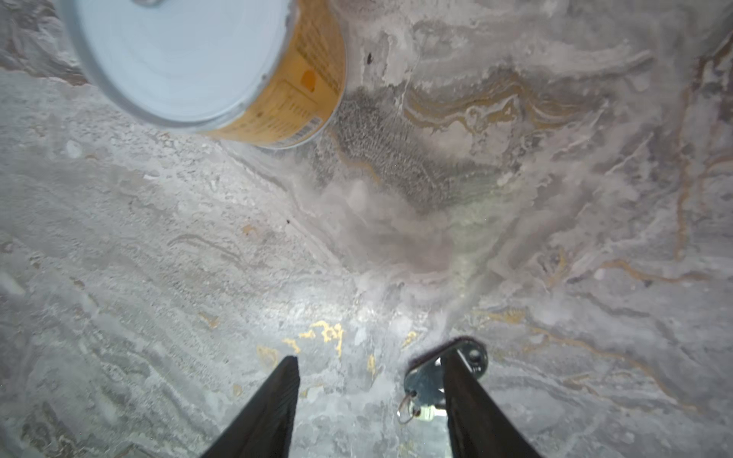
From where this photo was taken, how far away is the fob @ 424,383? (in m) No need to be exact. The depth is 0.15 m.
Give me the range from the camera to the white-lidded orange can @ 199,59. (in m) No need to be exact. Depth: 0.07 m.
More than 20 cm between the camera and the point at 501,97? no
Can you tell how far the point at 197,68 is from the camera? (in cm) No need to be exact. Around 7 cm.
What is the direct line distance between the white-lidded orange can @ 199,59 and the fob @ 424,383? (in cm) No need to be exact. That's roughly 17 cm.
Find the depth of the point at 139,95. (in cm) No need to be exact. Approximately 8 cm.
